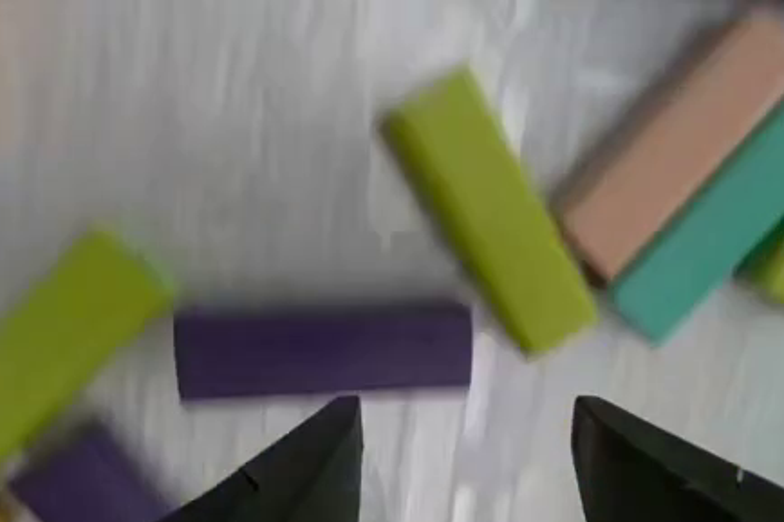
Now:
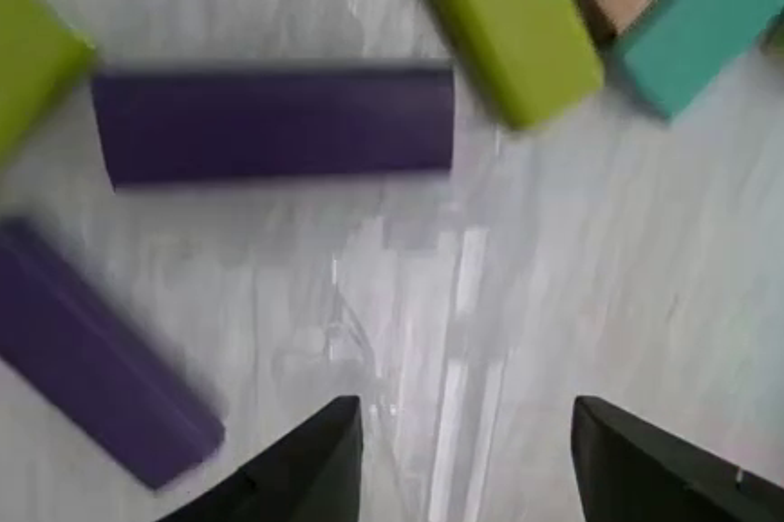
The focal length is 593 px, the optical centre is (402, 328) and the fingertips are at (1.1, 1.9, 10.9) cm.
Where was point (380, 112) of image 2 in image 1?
[411, 340]
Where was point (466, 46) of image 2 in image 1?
[488, 292]
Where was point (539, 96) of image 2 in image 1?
[541, 326]
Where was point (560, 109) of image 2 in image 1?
[563, 337]
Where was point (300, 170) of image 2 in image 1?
[342, 385]
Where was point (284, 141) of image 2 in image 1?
[329, 369]
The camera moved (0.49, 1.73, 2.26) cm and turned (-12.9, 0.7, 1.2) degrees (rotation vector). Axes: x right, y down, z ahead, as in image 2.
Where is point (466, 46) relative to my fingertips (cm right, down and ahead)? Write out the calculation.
In image 1: (488, 292)
Lens distortion: small
Without the rotation = (488, 292) rotated by (12.9, -0.7, -1.2) degrees = (482, 152)
Parallax in y = 152 − 46 = 106 px
Pixels from centre = 152 − 328 = -176 px
Depth = (focal length × move down − pixels from centre × move ahead) / parallax = (593 × 1.73 − (-176) × 2.26) / 106 = (1025.89 − (-397.76)) / 106 = 1423.65 / 106 = 13.4 cm
Right of the camera = (x − centre x) × depth / focal length = (466 − 402) × 13.4 / 593 = 1.4 cm
Down from the camera = (y − centre y) × depth / focal length = (46 − 328) × 13.4 / 593 = -6.4 cm
Offset = (right, down, depth) − fingertips = (1.4, -6.4, 13.4) − (1.1, 1.9, 10.9) = (0.3, -8.3, 2.5) cm
Would closing now pinch that exact spot? no
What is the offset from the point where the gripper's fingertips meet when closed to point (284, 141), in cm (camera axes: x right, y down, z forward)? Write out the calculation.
In image 1: (329, 369)
Lens distortion: small
Without the rotation = (329, 369) rotated by (12.9, -0.7, -1.2) degrees = (320, 236)
Parallax in y = 236 − 141 = 95 px
Pixels from centre = 236 − 328 = -92 px
Depth = (focal length × move down − pixels from centre × move ahead) / parallax = (593 × 1.73 − (-92) × 2.26) / 95 = (1025.89 − (-207.92)) / 95 = 1233.81 / 95 = 13.0 cm
Right of the camera = (x − centre x) × depth / focal length = (284 − 402) × 13.0 / 593 = -2.6 cm
Down from the camera = (y − centre y) × depth / focal length = (141 − 328) × 13.0 / 593 = -4.1 cm
Offset = (right, down, depth) − fingertips = (-2.6, -4.1, 13.0) − (1.1, 1.9, 10.9) = (-3.7, -6.0, 2.1) cm
Would closing now pinch that exact spot? no
